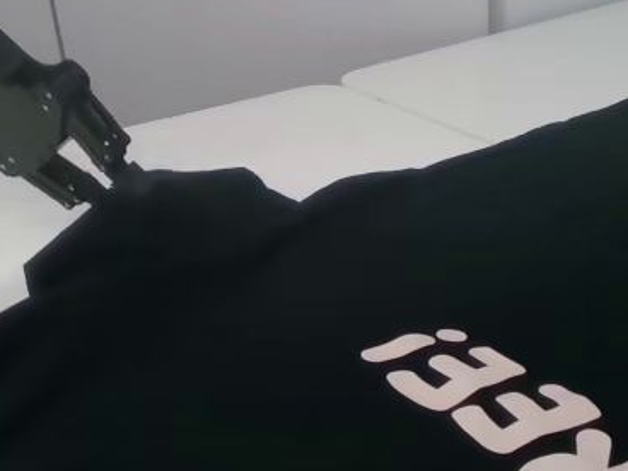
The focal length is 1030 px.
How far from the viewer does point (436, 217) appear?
59.1cm

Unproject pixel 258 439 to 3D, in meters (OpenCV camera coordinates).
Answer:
(-0.022, 0.082, 0.412)

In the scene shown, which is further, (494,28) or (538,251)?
(494,28)

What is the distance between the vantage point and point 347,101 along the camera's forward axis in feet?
2.73

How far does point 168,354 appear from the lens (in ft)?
1.56

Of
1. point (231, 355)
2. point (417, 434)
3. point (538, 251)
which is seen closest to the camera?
point (417, 434)

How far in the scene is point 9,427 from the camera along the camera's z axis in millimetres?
432

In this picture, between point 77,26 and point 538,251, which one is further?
point 77,26

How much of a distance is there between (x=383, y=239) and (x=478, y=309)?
93 mm

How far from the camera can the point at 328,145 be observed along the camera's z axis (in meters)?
0.74

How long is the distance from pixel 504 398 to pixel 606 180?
0.24m

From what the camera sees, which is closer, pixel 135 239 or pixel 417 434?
pixel 417 434

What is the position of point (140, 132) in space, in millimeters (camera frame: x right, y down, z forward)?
(-135, -81, 805)

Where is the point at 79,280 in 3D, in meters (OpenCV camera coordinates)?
(-0.118, 0.023, 0.515)

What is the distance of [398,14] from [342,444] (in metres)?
0.60

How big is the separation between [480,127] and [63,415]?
0.41 metres

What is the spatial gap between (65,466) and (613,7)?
80.0 centimetres

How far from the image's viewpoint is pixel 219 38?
0.86 metres

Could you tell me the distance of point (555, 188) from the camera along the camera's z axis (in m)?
0.62

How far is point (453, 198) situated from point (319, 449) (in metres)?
0.25

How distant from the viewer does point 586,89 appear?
80.2 cm

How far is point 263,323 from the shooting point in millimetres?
494

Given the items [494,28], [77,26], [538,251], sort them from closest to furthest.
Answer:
[538,251] → [77,26] → [494,28]
